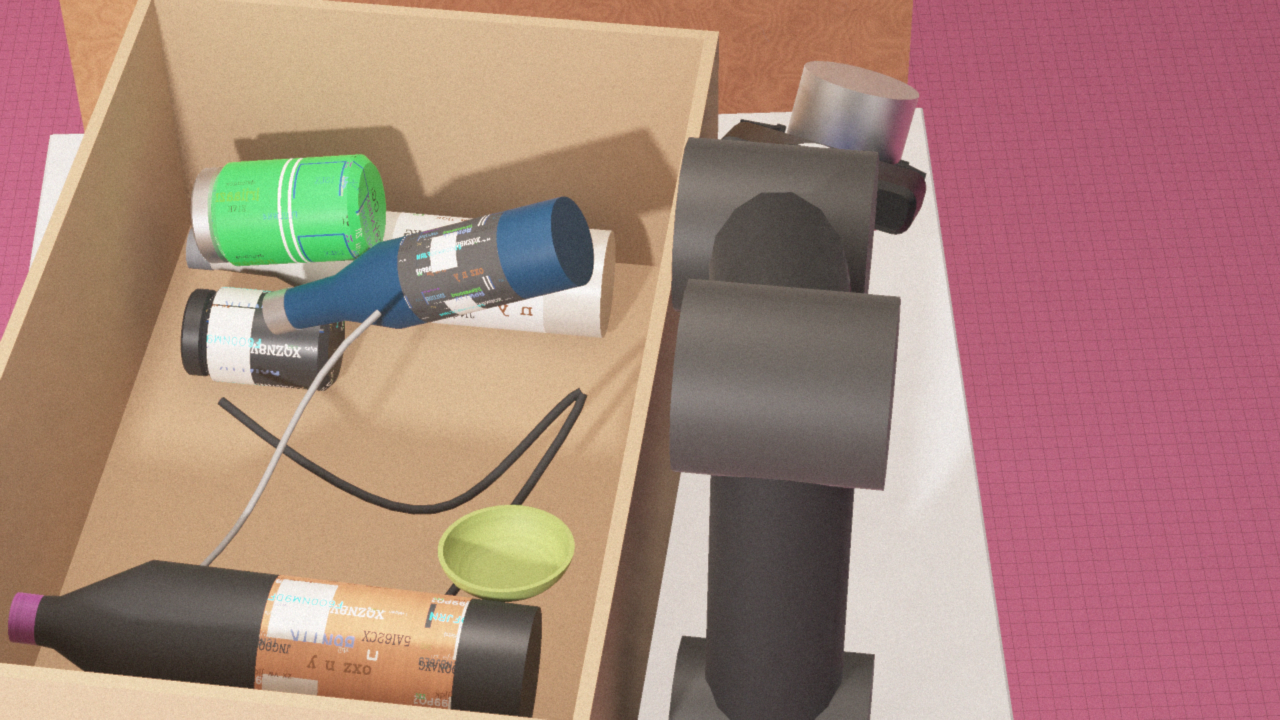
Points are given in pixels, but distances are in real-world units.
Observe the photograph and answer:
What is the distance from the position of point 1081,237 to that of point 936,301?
3.179 feet

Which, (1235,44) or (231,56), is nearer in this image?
(231,56)

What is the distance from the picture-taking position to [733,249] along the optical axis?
1719 millimetres

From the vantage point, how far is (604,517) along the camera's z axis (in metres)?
2.033

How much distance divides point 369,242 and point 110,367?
19.5 cm

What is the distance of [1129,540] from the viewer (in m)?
2.825

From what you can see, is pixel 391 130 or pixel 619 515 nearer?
pixel 619 515

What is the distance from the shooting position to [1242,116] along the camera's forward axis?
324.1 centimetres

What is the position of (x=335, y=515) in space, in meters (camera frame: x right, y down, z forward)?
(-0.205, 0.105, 2.037)

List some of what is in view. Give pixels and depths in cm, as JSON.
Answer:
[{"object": "bowl", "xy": [506, 552], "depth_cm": 183.9}]

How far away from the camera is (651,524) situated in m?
1.890

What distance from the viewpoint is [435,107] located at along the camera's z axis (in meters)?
2.122

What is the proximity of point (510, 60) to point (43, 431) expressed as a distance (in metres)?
0.415

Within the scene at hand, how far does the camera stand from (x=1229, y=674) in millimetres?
2713

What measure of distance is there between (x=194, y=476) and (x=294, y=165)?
0.223 m

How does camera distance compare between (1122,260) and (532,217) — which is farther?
(1122,260)

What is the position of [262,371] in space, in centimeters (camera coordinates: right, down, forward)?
(-26.0, 0.8, 208.5)

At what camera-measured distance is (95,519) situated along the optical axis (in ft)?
6.685
